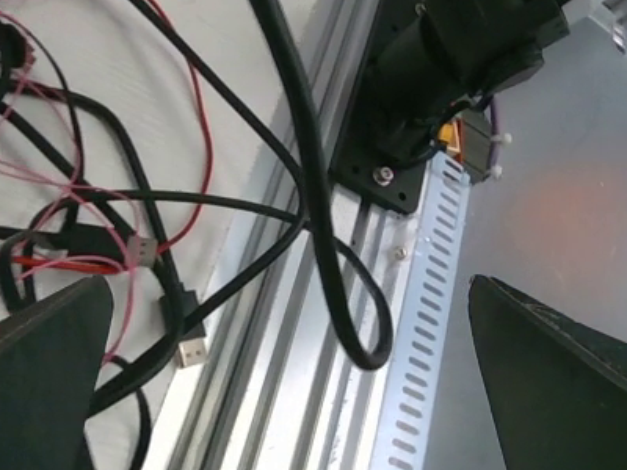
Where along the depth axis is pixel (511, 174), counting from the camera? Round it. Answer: 51 centimeters
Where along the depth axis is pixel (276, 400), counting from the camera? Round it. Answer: 35 centimeters
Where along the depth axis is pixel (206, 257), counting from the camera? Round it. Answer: 35 centimeters
